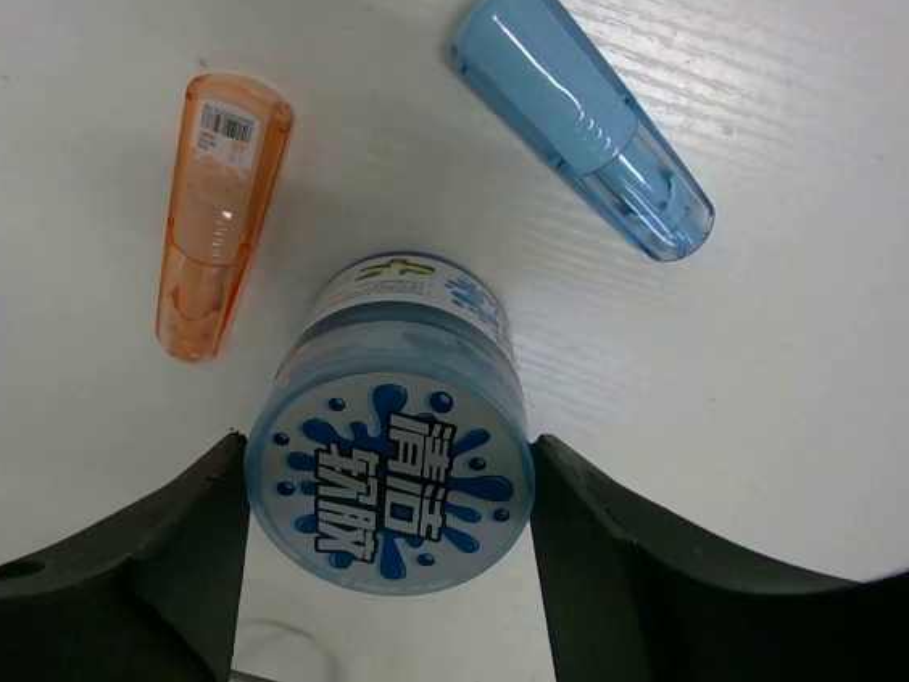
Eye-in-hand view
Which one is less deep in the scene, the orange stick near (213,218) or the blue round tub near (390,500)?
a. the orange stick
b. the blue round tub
b
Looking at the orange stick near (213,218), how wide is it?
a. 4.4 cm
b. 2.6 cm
b
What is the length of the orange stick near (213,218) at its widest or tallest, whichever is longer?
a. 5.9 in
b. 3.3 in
b
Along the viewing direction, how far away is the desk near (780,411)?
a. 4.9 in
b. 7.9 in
b
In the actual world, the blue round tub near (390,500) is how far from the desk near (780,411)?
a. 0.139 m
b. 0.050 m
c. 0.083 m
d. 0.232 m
a
